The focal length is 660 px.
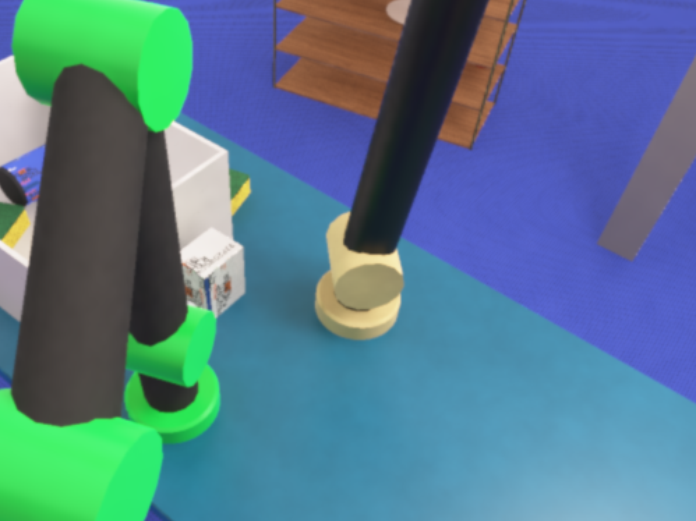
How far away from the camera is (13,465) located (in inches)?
13.70

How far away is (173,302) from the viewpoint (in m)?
0.642

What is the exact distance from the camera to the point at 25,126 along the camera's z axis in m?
1.080

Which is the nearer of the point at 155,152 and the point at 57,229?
the point at 57,229

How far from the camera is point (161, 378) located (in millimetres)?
695

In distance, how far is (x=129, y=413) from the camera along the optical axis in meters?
0.766

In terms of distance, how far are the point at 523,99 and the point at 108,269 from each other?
243.4 cm

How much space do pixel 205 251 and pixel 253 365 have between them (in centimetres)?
16.3

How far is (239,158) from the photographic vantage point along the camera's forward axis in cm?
116.0

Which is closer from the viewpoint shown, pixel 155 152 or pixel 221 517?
pixel 155 152

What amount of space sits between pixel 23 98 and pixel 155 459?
0.848m

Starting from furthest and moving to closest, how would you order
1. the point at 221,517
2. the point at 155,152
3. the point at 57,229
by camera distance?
the point at 221,517
the point at 155,152
the point at 57,229

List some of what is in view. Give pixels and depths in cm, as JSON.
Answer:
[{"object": "box", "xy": [214, 272], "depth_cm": 85.1}]

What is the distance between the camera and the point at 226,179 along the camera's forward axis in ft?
3.040

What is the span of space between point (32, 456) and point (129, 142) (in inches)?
8.13

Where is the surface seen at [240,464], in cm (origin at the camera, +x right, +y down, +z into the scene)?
(-12.7, 24.1, 76.8)

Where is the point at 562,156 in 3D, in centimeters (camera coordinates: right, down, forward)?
(75.1, -36.2, 237.8)

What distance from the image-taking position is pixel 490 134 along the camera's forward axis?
2.434 meters
